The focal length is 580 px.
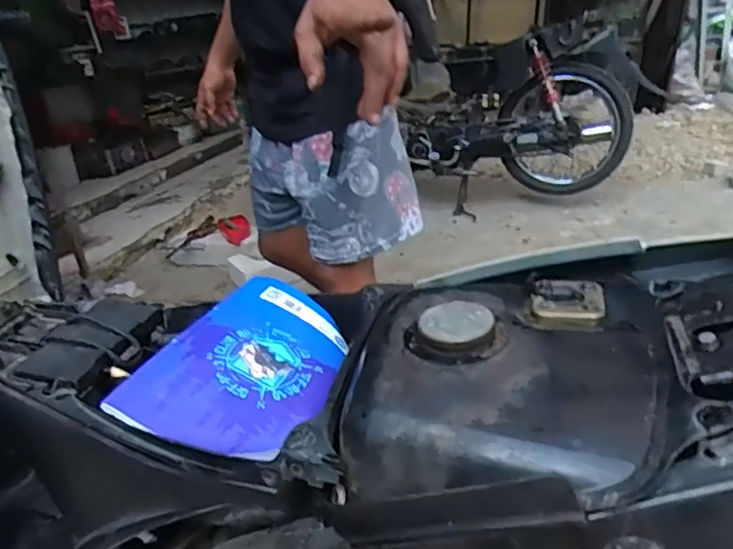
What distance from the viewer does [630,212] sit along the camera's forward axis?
7.783ft

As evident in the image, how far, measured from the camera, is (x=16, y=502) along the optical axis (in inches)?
36.71

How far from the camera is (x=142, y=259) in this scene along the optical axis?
7.816 feet

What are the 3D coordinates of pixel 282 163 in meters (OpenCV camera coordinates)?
(-0.152, -0.202, 1.064)

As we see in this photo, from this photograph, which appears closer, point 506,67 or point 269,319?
point 269,319

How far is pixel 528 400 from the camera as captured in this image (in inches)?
14.50

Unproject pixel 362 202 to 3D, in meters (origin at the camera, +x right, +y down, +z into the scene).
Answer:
(-0.007, -0.124, 1.007)

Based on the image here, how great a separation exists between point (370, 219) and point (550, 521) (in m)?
0.749

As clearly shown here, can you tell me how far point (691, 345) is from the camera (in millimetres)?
393

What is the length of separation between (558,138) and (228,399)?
7.199 feet

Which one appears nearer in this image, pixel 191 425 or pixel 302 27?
pixel 191 425

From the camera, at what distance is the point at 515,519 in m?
0.325

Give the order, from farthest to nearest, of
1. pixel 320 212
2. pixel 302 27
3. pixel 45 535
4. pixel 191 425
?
pixel 320 212 → pixel 45 535 → pixel 302 27 → pixel 191 425

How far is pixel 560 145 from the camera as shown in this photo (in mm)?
2382

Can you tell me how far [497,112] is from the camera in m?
2.350

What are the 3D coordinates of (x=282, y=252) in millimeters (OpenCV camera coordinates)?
(-174, -45, 1216)

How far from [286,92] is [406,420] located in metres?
0.720

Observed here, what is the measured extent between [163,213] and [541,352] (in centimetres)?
249.7

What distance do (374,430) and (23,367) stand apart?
1.069ft

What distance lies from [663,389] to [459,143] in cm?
214.1

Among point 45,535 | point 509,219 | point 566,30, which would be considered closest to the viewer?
point 45,535

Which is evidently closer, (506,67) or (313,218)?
(313,218)

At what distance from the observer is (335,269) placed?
1.076 m
